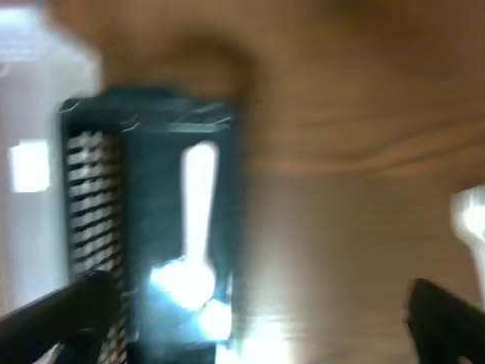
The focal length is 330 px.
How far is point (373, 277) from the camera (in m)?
0.323
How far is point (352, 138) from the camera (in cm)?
30.8
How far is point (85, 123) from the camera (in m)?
0.246
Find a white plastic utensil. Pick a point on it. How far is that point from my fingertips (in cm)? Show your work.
Where the fingertips would meet: pixel (258, 300), depth ≈ 9.5 cm
White plastic utensil: pixel (185, 277), depth ≈ 32.1 cm
Forward = object depth - fingertip depth = 32.1 - 9.5 = 22.6 cm
Right of the fingertips ≈ -7.2 cm
Down from the fingertips ≈ 6.0 cm
Distance = √(forward² + right² + down²) = √(22.6² + (-7.2)² + 6.0²) = 24.5 cm
